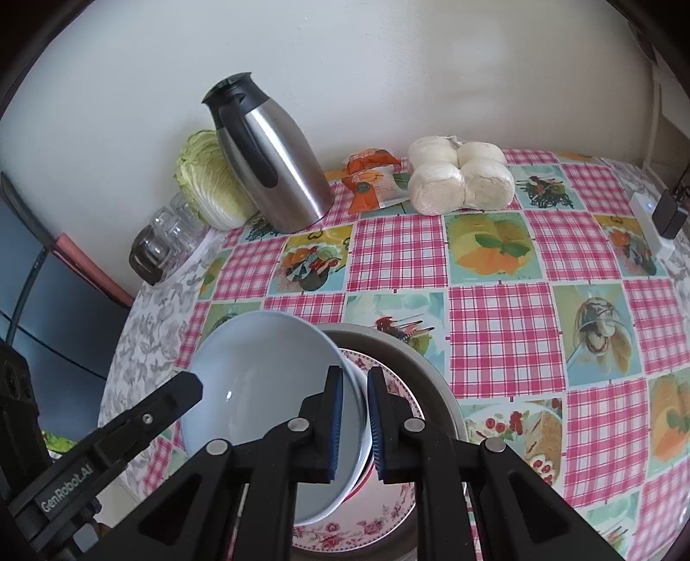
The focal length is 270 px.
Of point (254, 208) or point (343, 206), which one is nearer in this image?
point (343, 206)

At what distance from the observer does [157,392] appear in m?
0.105

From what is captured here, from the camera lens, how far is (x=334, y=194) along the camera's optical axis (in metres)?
0.445

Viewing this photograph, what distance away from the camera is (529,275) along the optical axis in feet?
0.837

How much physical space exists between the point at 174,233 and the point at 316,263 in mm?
360

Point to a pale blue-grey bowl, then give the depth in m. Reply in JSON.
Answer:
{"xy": [268, 388], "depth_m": 0.147}

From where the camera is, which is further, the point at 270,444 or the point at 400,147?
the point at 400,147

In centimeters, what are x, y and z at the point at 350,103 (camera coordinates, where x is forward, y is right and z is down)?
(39.2, 0.1, -37.5)

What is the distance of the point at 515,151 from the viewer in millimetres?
365

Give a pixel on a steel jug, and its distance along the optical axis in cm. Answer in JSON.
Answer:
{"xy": [270, 164], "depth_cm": 28.6}

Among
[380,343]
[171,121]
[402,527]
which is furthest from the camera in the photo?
[171,121]

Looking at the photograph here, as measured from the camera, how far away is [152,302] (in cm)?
51.1

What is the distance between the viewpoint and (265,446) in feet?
0.218

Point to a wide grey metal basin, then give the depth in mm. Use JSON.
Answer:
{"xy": [436, 375], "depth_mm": 191}

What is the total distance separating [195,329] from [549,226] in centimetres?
56.9

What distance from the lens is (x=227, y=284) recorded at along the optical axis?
1.378 feet

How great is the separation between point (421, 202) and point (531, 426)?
29.4 cm

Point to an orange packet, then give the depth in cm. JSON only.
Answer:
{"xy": [370, 179], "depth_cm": 36.5}

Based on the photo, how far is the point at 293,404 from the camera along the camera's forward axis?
13.9 centimetres

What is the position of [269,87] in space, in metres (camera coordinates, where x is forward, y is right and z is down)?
(0.363, -0.153, -0.413)

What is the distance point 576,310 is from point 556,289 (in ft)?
0.117

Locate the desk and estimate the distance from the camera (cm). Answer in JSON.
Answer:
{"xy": [495, 311], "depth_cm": 25.3}
